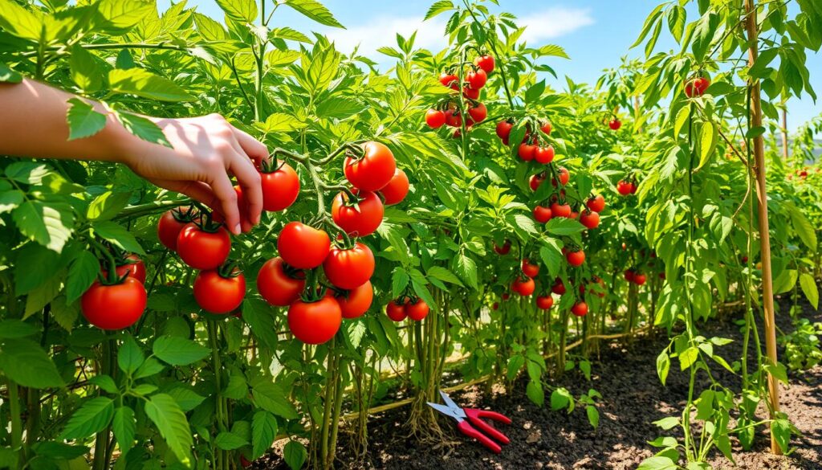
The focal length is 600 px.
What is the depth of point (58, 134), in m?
0.495
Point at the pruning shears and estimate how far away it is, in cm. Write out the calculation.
Position in the image: (474, 422)
Opposite edges: (429, 402), (509, 442)
Size in the image = sqrt((509 - 429)**2 + (442 - 402)**2) = 89 px
Actual size ~ 20.8 cm
Distance from the camera = focal length * actual size / size in the image = 600 * 20.8 / 89 = 140.2 cm
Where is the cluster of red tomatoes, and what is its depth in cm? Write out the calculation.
Position in the image: (336, 255)
Opposite edges: (292, 333), (388, 149)
Size in the image = sqrt((388 - 292)**2 + (333 - 149)**2) = 208 px
Actual size ~ 21.5 cm
Distance from the camera = focal length * actual size / size in the image = 600 * 21.5 / 208 = 62.0 cm
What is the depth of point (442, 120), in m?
1.304
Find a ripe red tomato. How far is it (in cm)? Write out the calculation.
Position in the image: (113, 304)
Opposite edges: (81, 310), (145, 297)
Size in the image = sqrt((145 - 81)**2 + (310 - 297)**2) = 65 px
Actual size ~ 6.0 cm
Distance from the camera = focal length * actual size / size in the image = 600 * 6.0 / 65 = 55.4 cm
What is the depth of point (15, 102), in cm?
47.5
